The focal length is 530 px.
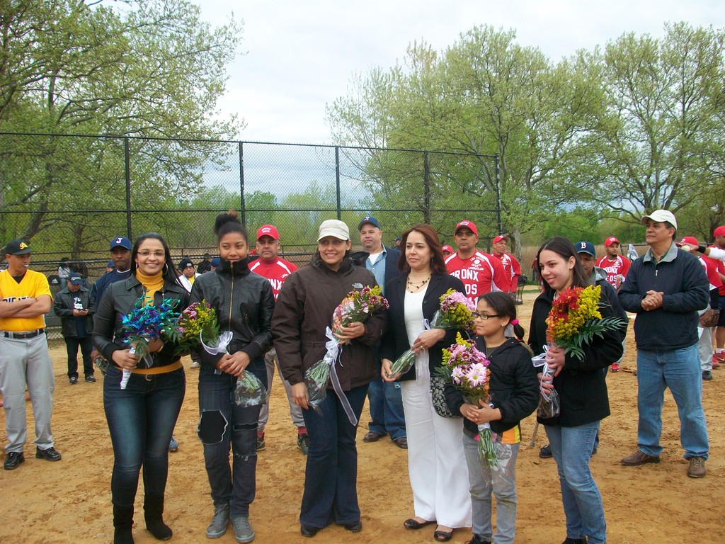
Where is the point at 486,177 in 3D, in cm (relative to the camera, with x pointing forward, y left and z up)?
(2231, -523, 398)

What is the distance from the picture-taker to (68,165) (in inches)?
525

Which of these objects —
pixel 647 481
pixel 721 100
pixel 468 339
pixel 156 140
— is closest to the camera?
pixel 468 339

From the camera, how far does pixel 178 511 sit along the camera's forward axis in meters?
4.36

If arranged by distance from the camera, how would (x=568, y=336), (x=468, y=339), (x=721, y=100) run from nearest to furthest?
(x=568, y=336), (x=468, y=339), (x=721, y=100)

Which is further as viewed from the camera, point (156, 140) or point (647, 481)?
point (156, 140)

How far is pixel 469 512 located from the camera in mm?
3807

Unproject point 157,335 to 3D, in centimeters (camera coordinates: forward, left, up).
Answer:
(352, 136, -42)

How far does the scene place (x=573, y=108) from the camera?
93.0 feet

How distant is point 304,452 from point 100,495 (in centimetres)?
193

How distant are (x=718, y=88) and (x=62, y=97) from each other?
105 feet

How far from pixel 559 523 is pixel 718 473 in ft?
6.27

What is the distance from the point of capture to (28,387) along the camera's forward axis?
5.56 m

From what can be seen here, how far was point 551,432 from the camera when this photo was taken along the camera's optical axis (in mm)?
3330

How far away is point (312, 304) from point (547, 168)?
27.9 metres

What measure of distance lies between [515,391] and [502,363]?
7.4 inches

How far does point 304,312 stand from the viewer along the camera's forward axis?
391 cm

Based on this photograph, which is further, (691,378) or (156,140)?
(156,140)

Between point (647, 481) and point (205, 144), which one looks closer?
point (647, 481)

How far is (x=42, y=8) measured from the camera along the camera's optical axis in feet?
44.7

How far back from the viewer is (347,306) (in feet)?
12.1

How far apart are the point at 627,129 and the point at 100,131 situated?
27706mm

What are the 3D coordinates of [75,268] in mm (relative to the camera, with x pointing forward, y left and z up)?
(12008, 6499, 72)
